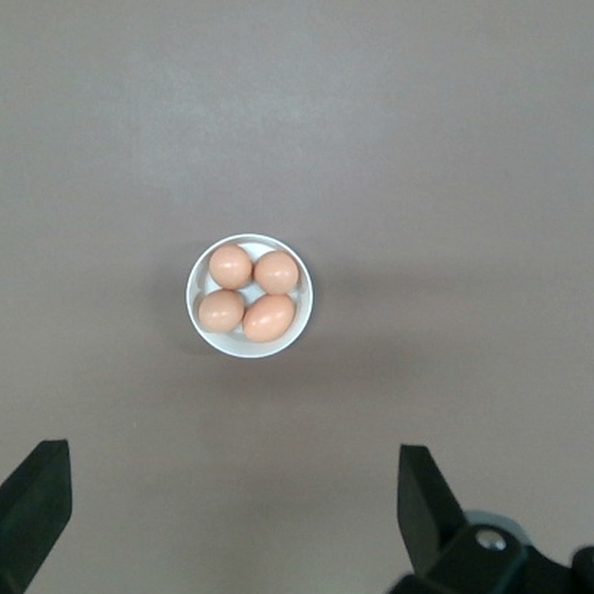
### How far forward until the jaws are level with the bowl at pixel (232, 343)? Tell me briefly.
370 mm from the fingertips.

### Q: lateral offset of the bowl from the end effector's fingertips. Tell me briefly.
27 mm to the left.

### Relative to my fingertips, how far to the side is the egg at pixel (267, 319)? Tell me briefly.
Maybe 6 mm to the right.

